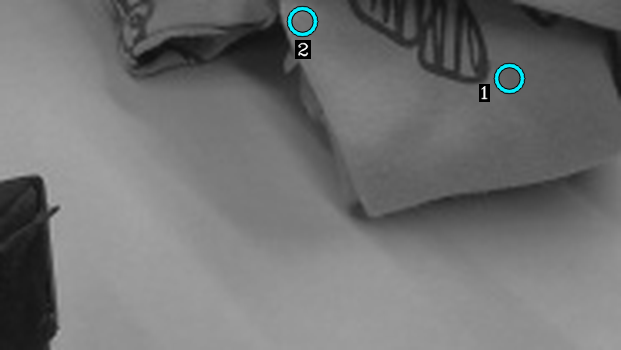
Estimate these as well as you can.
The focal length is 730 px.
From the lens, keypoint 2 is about 6 inches away.
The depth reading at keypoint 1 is 6 inches.
